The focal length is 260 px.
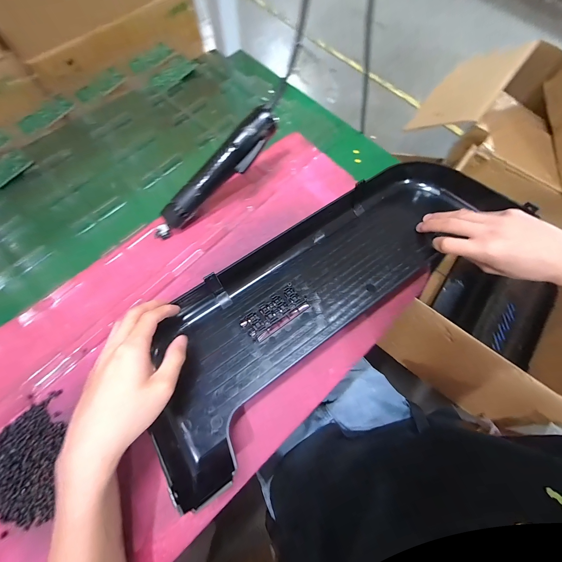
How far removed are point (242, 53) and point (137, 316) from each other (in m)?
0.59

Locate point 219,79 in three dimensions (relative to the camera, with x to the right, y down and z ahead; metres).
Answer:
(-0.118, -0.389, 0.507)

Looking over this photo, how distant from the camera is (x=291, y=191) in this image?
16.29 inches

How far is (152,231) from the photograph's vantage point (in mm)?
384

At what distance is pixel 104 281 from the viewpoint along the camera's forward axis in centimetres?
35.9

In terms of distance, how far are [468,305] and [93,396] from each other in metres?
0.96

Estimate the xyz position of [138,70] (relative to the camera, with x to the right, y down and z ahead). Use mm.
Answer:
(-269, -398, 498)

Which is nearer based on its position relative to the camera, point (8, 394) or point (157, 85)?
point (8, 394)

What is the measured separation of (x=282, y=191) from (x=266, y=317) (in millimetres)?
204

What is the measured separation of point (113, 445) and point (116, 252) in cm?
25.6

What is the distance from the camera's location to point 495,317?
0.80m

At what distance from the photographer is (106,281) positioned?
359 millimetres

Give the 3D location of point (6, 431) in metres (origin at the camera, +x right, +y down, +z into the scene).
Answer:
(-0.299, 0.164, 0.286)

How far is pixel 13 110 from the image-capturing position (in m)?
0.71

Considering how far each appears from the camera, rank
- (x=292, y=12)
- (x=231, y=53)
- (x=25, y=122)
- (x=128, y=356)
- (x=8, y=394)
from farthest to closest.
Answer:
(x=292, y=12) > (x=231, y=53) > (x=25, y=122) > (x=8, y=394) > (x=128, y=356)

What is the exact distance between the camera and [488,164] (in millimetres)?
793

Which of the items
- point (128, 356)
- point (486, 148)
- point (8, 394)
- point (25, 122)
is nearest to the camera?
point (128, 356)

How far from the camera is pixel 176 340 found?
280mm

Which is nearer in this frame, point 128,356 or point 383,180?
point 128,356

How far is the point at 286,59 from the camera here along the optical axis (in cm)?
181.4

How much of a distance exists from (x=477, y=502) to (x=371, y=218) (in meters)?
0.36

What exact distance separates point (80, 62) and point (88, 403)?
95.8cm

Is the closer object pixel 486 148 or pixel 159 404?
pixel 159 404
